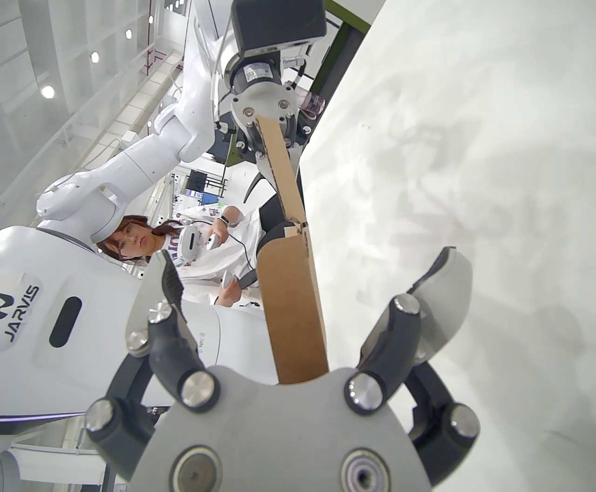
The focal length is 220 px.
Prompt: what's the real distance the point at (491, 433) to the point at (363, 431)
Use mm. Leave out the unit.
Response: 215

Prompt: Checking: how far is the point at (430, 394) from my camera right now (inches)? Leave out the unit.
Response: 2.7

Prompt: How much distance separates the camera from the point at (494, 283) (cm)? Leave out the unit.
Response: 18.3

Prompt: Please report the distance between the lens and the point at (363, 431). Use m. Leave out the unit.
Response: 0.051

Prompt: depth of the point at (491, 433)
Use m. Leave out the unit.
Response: 0.157

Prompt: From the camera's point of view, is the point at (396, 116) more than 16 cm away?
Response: yes

